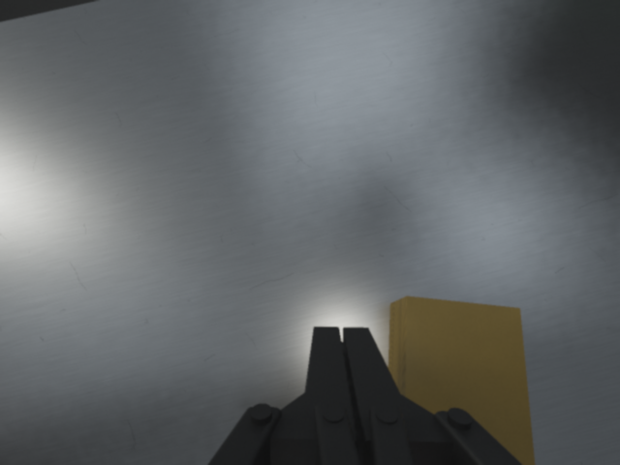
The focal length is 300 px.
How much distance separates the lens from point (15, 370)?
0.481ft

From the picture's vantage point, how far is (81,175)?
0.18 meters

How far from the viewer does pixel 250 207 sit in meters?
0.17

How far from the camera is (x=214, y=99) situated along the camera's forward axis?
192 mm

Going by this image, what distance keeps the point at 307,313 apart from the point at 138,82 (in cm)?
18.4

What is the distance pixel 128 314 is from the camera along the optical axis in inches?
6.00

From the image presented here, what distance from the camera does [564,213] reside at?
15.7cm

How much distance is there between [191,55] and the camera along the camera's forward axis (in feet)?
0.67

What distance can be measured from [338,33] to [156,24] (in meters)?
0.13

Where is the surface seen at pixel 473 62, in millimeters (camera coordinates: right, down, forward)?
(102, -106, 190)

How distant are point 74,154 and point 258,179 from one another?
11.5cm

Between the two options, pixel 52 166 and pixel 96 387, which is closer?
pixel 96 387

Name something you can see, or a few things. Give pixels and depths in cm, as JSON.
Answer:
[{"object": "block", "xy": [464, 364], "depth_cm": 10.8}]

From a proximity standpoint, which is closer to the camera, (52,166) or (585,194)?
(585,194)

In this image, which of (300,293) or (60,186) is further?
(60,186)

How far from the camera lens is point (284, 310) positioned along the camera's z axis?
14.9 cm

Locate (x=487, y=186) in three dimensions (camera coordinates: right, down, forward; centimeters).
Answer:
(9.6, -2.5, 16.4)

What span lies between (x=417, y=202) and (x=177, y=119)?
5.97 inches
